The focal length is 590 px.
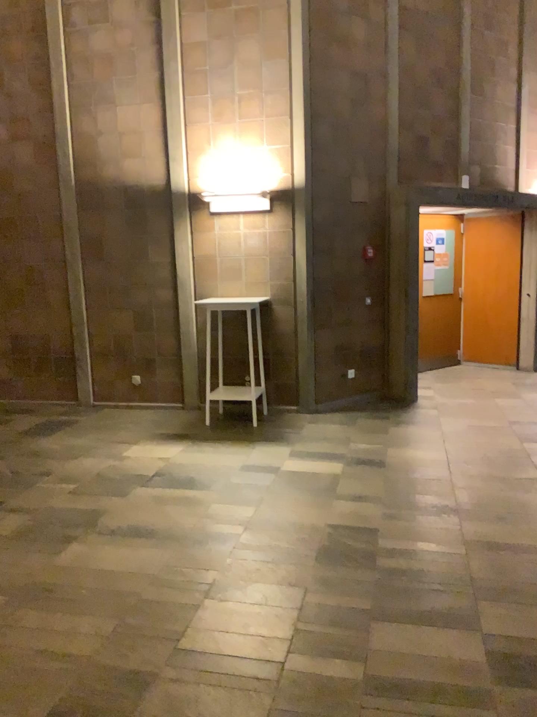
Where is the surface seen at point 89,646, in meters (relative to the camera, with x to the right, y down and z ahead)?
(-0.72, 1.19, 2.39)

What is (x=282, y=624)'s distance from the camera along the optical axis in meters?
2.53

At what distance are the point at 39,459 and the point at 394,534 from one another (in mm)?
2941

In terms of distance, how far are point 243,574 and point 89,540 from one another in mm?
957

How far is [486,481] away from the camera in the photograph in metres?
4.05

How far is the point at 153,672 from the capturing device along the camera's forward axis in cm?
222

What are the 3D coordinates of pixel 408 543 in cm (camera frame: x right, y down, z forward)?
(76, 104, 322)

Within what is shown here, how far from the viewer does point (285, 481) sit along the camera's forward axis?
13.6 ft

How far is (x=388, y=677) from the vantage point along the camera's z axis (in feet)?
7.16

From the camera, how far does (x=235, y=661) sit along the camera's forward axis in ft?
7.52

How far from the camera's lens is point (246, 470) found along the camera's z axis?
172 inches

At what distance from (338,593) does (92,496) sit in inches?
76.1

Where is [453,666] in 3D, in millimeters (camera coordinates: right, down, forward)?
(699, 1187, 2238)

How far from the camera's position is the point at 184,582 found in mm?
2857

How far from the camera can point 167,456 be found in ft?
15.5

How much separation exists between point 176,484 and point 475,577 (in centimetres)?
207
